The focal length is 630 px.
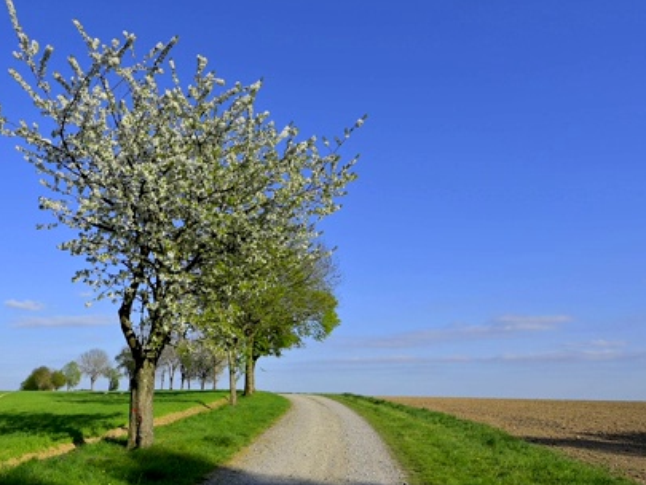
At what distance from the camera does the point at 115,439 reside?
2627 centimetres

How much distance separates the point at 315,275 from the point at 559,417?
25894 millimetres

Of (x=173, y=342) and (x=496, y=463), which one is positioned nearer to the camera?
(x=496, y=463)

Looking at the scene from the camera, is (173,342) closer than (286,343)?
Yes

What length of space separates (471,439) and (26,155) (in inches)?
928

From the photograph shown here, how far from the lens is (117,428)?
33.4 m

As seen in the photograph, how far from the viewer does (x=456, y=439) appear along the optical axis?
3053 centimetres

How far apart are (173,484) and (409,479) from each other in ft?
23.4

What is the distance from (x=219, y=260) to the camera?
23.7 metres

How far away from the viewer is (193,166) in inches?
884

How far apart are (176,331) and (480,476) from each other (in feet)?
37.7

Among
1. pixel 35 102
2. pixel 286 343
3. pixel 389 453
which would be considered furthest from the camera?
pixel 286 343

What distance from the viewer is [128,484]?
52.8 ft

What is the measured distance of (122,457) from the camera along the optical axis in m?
19.7

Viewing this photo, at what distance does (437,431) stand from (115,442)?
56.4 feet

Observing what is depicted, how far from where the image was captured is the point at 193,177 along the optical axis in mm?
22429

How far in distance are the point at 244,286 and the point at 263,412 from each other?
2384 cm

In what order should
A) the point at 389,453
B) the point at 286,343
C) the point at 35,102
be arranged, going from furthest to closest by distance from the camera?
the point at 286,343, the point at 389,453, the point at 35,102

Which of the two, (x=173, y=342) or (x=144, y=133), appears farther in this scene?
(x=173, y=342)

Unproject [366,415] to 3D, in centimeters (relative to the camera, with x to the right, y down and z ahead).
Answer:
(305, 1267, 4697)

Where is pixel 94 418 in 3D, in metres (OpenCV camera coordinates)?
(-15.10, 11.68, 40.41)

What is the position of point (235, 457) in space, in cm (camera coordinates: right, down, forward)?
(-327, 795, 2321)

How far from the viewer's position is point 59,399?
74.8 m
